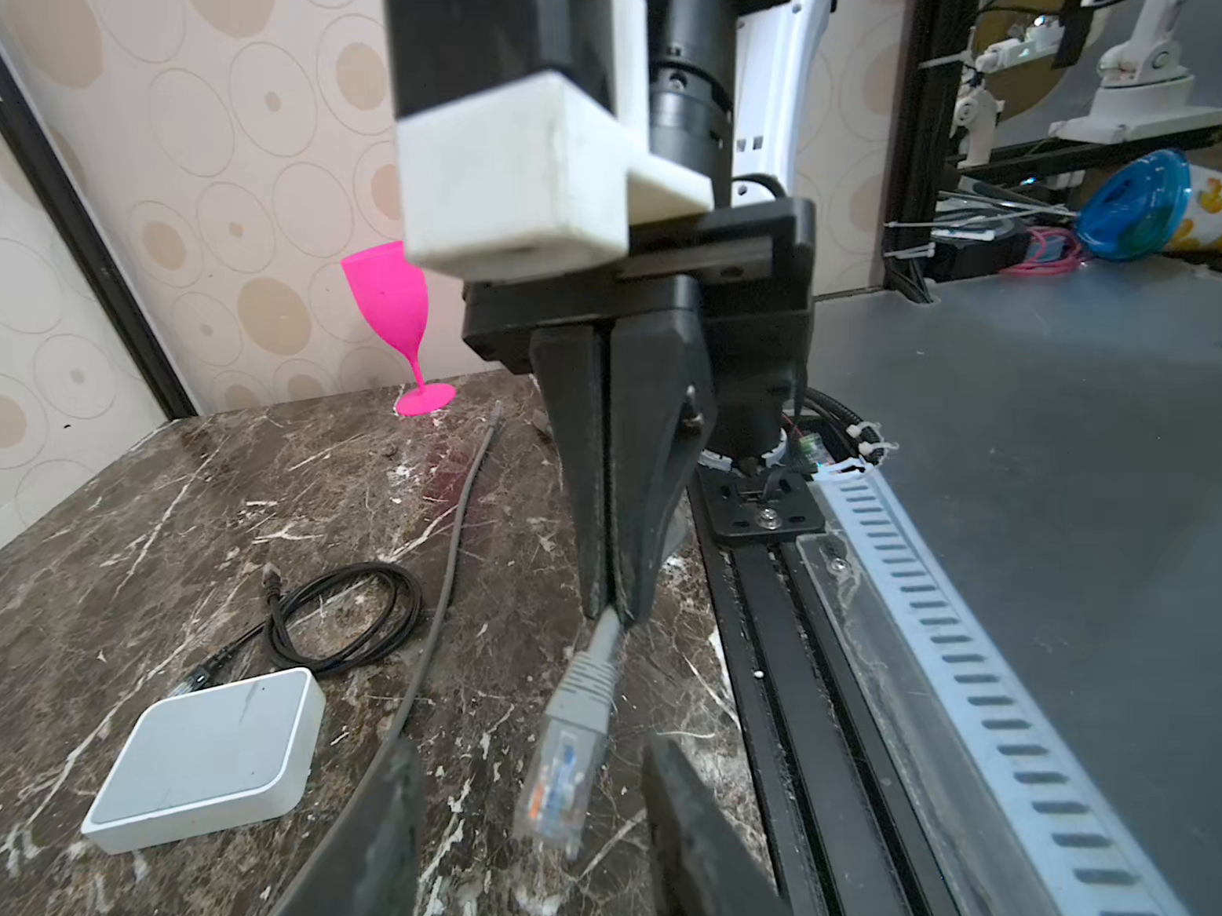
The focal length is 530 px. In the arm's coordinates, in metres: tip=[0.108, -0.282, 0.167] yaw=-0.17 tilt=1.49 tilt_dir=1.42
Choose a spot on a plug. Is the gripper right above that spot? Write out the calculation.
Plug: pixel (556, 782)
Spot straight below the gripper: (540, 805)
Gap right in the image ≈ 0.003 m
Gap up in the image ≈ 0.004 m
Image right, in the arm's axes = (cos(yaw), sin(yaw)) = (cos(-0.17), sin(-0.17)) = (0.986, -0.169)
Image up, in the arm's axes = (-sin(yaw), cos(yaw)) = (0.169, 0.986)
Move = gap right × image right + gap up × image up = 0.003 × (0.986, -0.169) + 0.004 × (0.169, 0.986) = (0.004, 0.003) m
Target = tip + move = (0.108, -0.282) + (0.004, 0.003) = (0.112, -0.279) m
Length of the move = √(0.004² + 0.003²) = 0.005 m
Lined up (within 0.02 m)? 0.005 < 0.02, so yes
